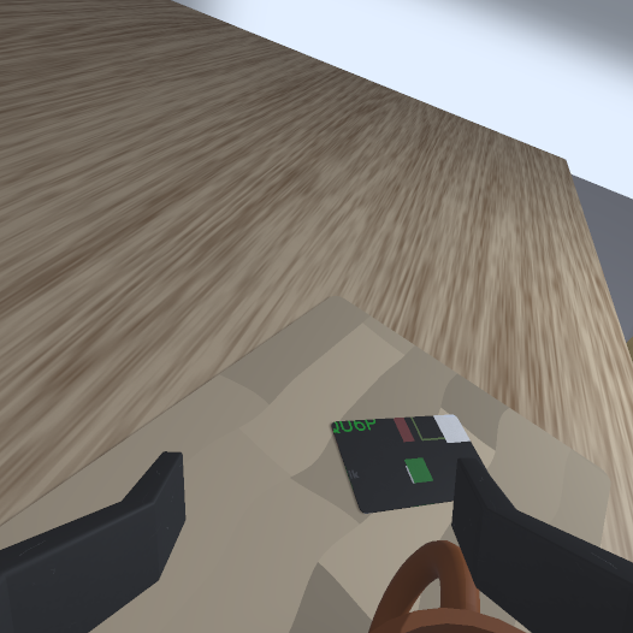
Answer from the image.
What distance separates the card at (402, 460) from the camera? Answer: I'd say 267 millimetres.
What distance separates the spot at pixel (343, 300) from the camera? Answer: I'd say 366 millimetres.
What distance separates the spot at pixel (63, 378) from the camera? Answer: I'd say 249 millimetres.
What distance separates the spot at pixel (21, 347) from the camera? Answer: I'd say 256 millimetres.
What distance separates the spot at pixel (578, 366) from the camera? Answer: I'd say 390 millimetres.
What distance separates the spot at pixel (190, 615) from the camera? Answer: I'd say 185 millimetres.
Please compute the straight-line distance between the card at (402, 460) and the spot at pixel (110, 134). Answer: That's roughly 401 millimetres.
